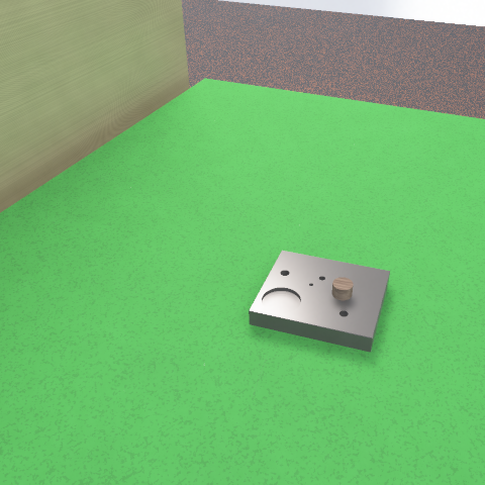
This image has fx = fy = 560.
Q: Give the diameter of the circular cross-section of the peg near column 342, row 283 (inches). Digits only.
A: 0.8
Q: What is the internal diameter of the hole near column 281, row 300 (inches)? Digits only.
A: 1.6
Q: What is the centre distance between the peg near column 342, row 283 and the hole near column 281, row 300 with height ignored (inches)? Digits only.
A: 2.6
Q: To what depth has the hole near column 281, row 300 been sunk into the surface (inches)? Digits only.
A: 0.2
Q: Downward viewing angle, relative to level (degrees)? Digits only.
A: 35
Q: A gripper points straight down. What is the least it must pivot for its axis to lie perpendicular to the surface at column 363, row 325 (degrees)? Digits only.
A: 0
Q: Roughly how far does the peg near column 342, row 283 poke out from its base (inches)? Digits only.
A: 0.6
